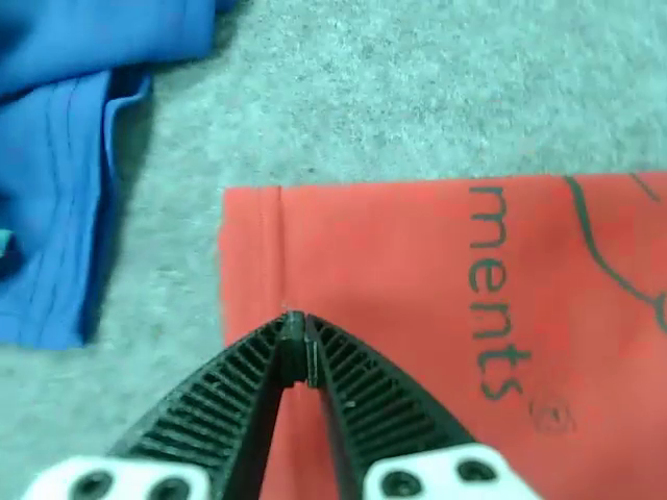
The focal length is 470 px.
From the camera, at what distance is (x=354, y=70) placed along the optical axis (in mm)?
182

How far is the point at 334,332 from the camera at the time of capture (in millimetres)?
117

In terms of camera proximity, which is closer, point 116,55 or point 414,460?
point 414,460

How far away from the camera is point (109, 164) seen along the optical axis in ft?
0.512

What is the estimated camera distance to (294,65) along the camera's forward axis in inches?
7.17

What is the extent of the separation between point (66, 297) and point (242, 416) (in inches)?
3.44

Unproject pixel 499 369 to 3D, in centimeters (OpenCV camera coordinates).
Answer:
(5.3, 3.7, 14.3)

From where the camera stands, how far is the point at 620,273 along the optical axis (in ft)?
0.493

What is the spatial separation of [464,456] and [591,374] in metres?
0.089

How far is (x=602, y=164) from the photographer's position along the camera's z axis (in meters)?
0.174

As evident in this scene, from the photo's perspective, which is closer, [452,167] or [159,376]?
[159,376]

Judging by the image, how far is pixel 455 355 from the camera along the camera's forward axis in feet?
0.472

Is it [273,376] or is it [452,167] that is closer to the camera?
[273,376]

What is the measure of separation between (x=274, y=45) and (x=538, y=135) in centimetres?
10.5

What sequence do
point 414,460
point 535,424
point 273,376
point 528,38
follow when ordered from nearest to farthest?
point 414,460 < point 273,376 < point 535,424 < point 528,38

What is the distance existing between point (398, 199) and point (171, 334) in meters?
0.085

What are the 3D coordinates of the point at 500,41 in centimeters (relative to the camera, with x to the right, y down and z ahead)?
(7.0, -8.1, 18.8)

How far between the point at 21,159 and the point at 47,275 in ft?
0.133

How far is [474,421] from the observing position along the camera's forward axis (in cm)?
13.8

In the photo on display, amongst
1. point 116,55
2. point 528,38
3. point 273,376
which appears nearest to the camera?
point 273,376

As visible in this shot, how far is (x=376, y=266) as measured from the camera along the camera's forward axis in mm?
149

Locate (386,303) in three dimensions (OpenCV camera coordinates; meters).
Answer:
(0.020, 0.018, 0.147)
